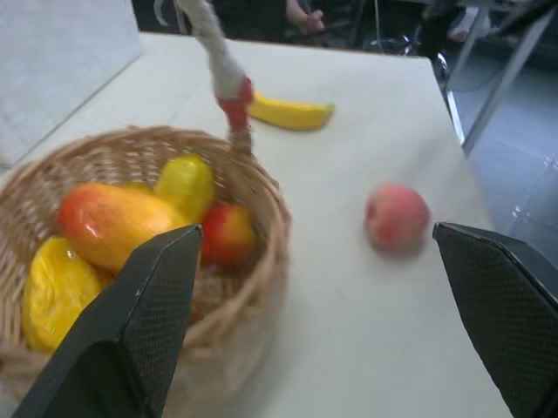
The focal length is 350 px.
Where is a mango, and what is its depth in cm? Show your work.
Location: (105, 219)
Opposite edges: (73, 246), (147, 194)
Size in pixels = √((147 - 73)² + (246 - 194)²) = 90 px
Actual size ≈ 5.9 cm
Distance from the camera = focal length · actual size / size in pixels = 350 · 5.9 / 90 = 22.9 cm
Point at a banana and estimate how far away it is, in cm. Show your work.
Location: (297, 117)
Opposite edges: (288, 129), (292, 103)
Size in pixels = √((292 - 288)² + (129 - 103)²) = 26 px
Actual size ≈ 3.5 cm
Distance from the camera = focal length · actual size / size in pixels = 350 · 3.5 / 26 = 47.1 cm
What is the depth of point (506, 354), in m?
0.07
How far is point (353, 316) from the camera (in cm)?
28.4
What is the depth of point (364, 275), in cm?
31.5
